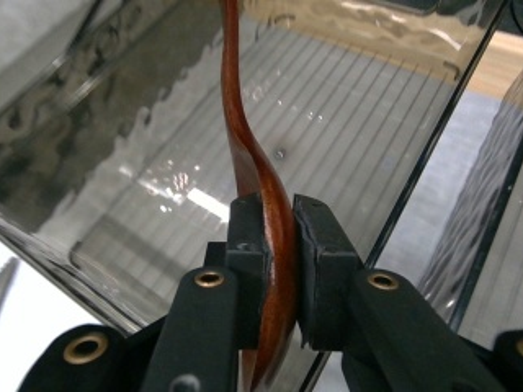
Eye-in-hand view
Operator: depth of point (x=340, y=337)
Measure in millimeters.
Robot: roughly 75 mm
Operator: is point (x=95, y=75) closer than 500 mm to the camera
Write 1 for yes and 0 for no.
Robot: 1
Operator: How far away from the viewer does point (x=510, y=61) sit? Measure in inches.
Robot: roughly 9.9 in
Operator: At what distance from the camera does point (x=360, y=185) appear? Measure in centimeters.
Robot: roughly 21.7 cm
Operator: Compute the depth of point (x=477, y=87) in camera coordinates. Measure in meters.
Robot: roughly 0.246 m
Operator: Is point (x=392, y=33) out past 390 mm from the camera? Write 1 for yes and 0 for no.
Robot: 0
